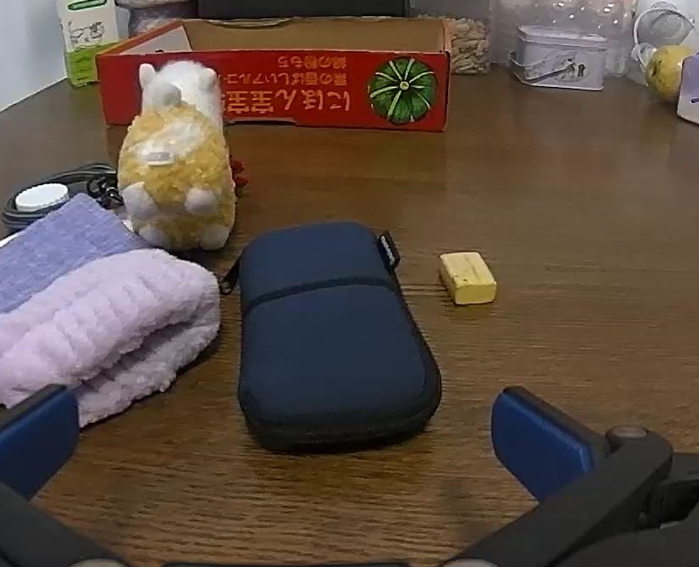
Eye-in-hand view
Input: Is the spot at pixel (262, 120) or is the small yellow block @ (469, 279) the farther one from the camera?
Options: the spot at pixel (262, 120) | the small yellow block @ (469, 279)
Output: the spot at pixel (262, 120)
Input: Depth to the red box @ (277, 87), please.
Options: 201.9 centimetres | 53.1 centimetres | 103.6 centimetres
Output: 53.1 centimetres
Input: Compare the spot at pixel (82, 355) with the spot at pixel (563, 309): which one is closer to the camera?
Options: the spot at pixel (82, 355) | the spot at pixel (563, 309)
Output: the spot at pixel (82, 355)
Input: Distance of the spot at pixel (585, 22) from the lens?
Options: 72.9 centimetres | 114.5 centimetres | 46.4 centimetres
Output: 72.9 centimetres
